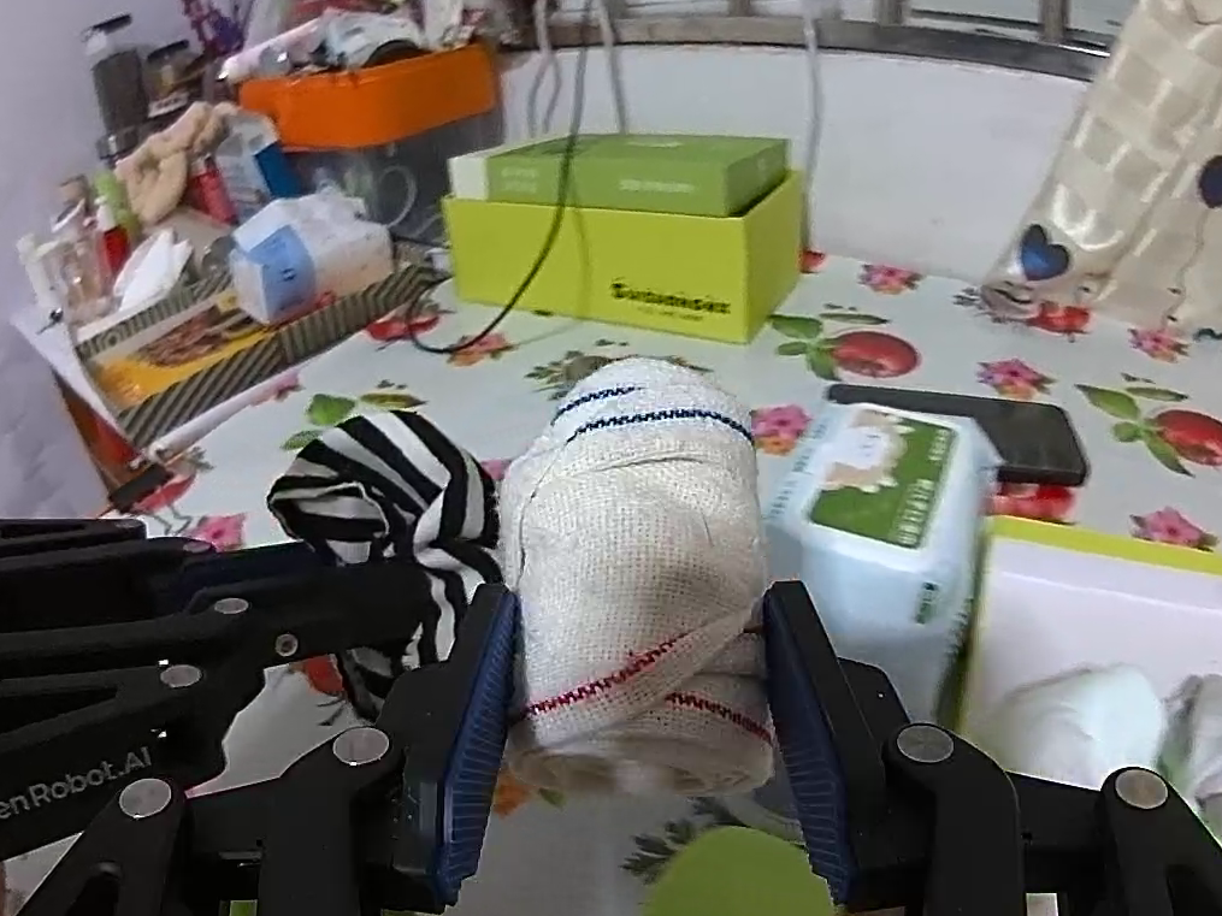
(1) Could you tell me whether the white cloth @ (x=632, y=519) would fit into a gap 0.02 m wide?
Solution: no
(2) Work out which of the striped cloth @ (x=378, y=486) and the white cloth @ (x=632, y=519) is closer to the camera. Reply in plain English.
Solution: The nearer one is the white cloth.
